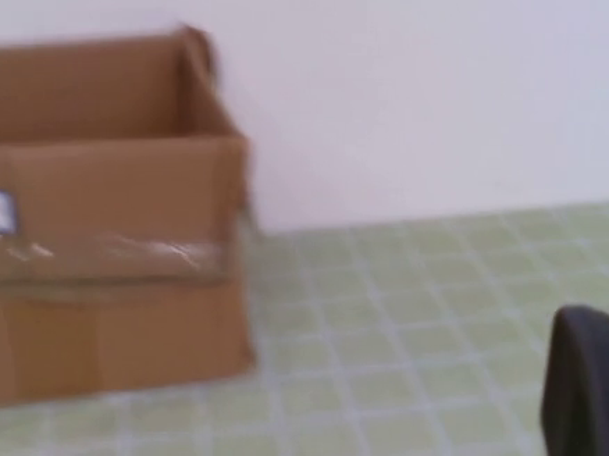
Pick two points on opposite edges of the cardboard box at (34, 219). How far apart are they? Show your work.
Real size ≈ 26.0 cm
Edges: (19, 47), (50, 397)
Apparent size = √((50 − 19)² + (397 − 47)²) = 351 px
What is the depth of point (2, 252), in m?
0.496
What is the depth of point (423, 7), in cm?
68.6
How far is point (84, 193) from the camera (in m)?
0.486
